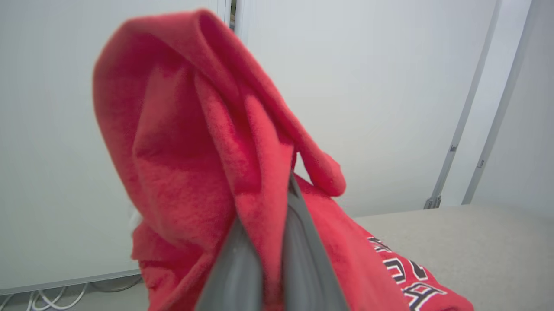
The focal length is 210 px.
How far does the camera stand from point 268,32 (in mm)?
541

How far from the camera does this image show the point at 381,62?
70.4 cm

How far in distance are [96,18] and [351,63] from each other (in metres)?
0.649

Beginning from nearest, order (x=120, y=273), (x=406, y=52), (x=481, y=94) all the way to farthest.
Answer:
(x=120, y=273) < (x=406, y=52) < (x=481, y=94)

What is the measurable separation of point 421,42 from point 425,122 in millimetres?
330

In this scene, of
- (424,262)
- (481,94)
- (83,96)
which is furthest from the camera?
(481,94)

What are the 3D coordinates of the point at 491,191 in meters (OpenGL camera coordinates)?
(0.989, -0.173, -0.922)

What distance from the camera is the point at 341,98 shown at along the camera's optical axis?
0.693 meters

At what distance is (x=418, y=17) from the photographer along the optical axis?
70.3cm

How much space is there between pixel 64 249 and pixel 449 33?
143.0cm

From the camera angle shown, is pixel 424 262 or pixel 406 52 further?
pixel 406 52

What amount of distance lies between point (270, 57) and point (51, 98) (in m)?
0.493

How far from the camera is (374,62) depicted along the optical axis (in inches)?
27.30

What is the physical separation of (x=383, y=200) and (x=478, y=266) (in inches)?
24.24

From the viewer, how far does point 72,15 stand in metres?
0.387

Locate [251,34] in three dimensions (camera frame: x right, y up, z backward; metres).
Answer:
(-0.059, 0.300, -0.526)

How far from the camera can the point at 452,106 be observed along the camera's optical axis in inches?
37.08

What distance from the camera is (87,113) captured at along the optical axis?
448mm

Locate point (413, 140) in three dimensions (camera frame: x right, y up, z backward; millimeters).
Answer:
(598, 60, -907)

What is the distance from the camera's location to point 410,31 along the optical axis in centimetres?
70.8

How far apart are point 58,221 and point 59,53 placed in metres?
0.387

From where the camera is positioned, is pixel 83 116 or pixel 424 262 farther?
pixel 83 116

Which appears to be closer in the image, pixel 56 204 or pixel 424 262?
pixel 424 262
